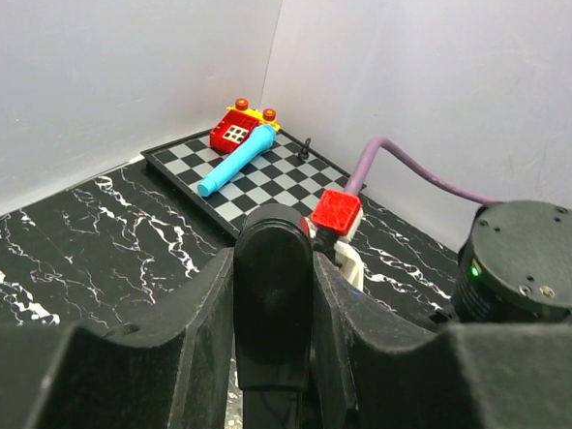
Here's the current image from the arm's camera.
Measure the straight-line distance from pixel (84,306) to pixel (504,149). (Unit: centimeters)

~66.8 centimeters

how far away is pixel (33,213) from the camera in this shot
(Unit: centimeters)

~56.4 centimeters

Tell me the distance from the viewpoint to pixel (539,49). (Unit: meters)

~0.536 meters

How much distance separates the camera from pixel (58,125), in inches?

~22.3 inches

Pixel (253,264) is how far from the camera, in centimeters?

~12.8 centimeters

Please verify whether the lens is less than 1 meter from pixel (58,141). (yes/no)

Yes

